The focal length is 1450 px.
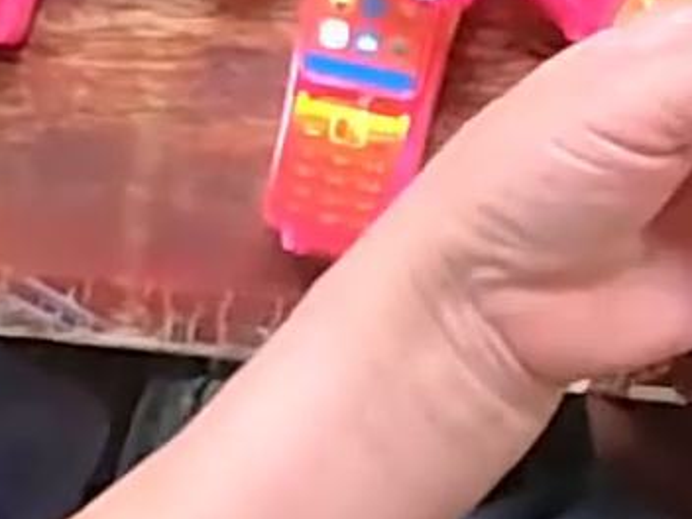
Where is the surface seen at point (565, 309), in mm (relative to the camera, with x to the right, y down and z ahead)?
(49, 11, 323)

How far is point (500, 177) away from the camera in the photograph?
31.0cm

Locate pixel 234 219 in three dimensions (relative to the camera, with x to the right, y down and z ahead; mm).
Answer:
(-35, -13, 461)

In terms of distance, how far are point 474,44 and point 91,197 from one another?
5.18 inches

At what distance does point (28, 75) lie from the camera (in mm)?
477

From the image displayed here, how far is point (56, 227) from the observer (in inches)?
18.52

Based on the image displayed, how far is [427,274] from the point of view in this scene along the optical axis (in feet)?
1.054

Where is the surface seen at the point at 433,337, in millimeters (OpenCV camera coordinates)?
(20, 17, 326)

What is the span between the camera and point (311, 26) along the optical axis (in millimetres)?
435

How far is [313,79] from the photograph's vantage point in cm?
43.5

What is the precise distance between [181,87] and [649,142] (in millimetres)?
210

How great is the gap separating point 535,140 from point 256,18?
0.177 metres

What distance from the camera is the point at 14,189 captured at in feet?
1.547

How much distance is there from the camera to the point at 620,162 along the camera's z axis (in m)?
0.296

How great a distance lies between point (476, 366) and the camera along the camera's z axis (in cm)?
32.6
